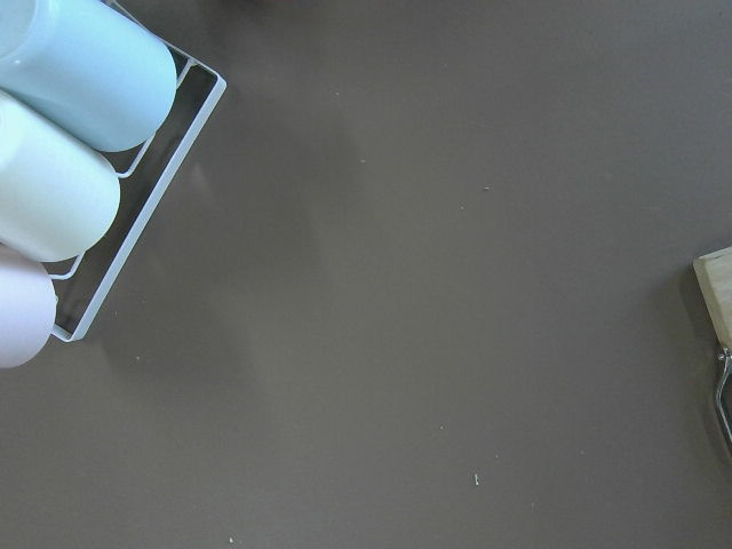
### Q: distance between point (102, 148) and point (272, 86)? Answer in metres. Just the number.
0.133

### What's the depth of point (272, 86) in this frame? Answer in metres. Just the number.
0.389

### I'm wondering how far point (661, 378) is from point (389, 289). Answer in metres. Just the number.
0.198

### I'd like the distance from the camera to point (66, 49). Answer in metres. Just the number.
0.255

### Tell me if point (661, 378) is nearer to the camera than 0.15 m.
No

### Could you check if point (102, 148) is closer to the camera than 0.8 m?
Yes

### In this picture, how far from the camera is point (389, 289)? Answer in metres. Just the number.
0.383

